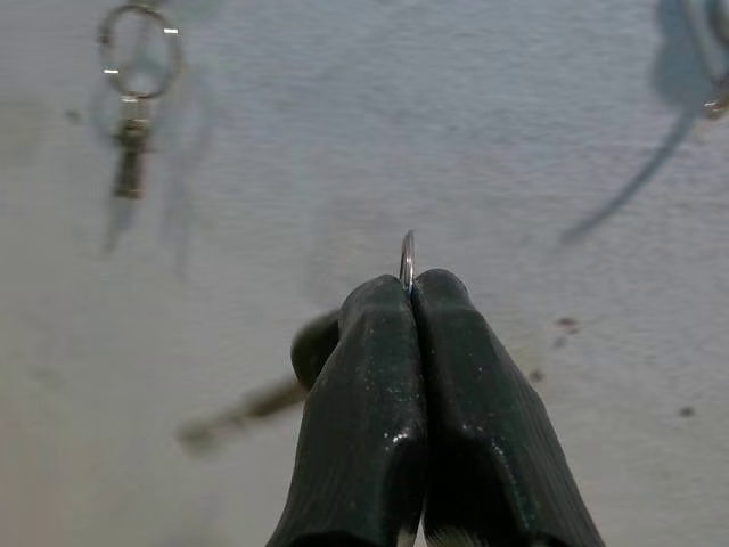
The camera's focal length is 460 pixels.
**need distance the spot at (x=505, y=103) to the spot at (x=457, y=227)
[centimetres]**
5.5 centimetres

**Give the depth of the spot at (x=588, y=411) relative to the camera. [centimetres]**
19.9 centimetres

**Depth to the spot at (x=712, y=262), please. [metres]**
0.170 metres

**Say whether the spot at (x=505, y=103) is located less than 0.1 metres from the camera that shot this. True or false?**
false

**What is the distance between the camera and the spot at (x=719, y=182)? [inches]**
6.4 inches

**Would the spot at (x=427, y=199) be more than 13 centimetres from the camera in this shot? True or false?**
true

